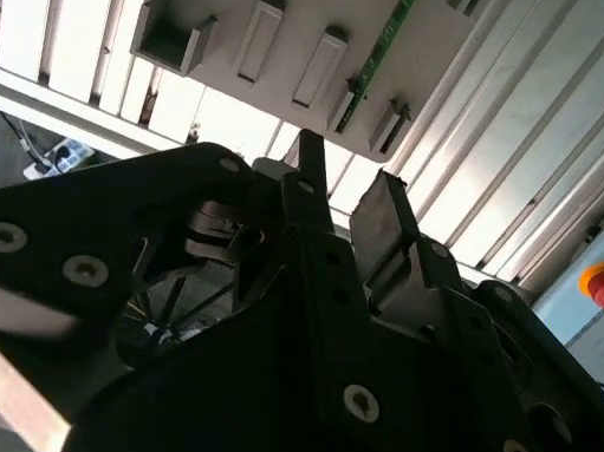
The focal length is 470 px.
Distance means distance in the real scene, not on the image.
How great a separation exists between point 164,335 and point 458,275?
119.1cm

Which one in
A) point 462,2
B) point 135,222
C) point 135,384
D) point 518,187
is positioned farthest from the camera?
point 518,187

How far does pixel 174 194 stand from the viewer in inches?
3.78

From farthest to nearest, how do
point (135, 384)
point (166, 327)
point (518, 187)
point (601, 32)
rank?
1. point (166, 327)
2. point (518, 187)
3. point (601, 32)
4. point (135, 384)

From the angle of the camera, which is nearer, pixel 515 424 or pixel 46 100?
pixel 515 424

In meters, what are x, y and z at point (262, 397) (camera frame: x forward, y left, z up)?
(0.069, 0.006, -0.025)

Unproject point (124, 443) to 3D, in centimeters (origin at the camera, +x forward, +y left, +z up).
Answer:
(5.6, 2.1, -2.5)

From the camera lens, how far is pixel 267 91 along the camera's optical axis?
0.340 meters

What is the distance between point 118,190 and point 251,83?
25.5 centimetres

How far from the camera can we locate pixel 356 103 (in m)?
0.316

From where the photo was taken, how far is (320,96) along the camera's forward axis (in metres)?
0.330

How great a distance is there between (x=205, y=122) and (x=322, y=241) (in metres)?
0.294

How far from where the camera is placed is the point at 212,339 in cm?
7.4

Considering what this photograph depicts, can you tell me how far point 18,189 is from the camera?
7.9 centimetres

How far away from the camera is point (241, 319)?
0.264 ft

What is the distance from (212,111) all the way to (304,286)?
0.995 feet

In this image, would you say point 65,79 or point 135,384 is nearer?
point 135,384

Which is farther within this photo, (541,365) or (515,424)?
(541,365)

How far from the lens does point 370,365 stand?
0.074 metres

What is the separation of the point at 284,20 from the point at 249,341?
0.283m

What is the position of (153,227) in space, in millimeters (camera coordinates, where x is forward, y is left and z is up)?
(93, 29, 0)

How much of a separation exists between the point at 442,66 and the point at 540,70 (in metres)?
0.072

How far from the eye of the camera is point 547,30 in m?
0.309
